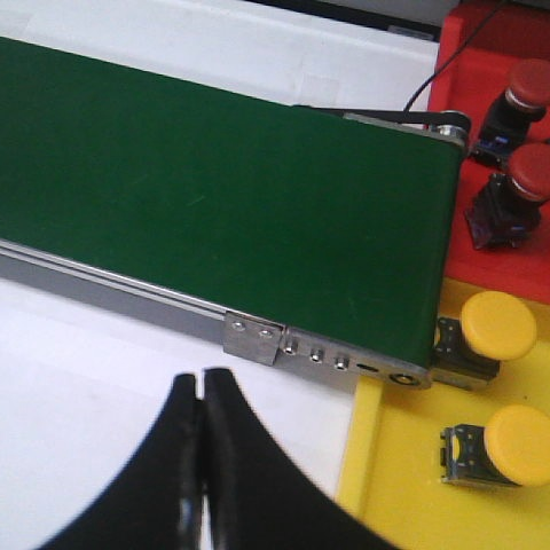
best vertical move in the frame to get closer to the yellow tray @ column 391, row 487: down
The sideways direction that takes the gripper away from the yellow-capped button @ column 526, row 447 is left.
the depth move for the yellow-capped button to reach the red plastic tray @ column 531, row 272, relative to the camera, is farther
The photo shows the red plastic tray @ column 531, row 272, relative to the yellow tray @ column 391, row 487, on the right.
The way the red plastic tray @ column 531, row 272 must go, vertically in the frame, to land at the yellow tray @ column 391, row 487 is down.
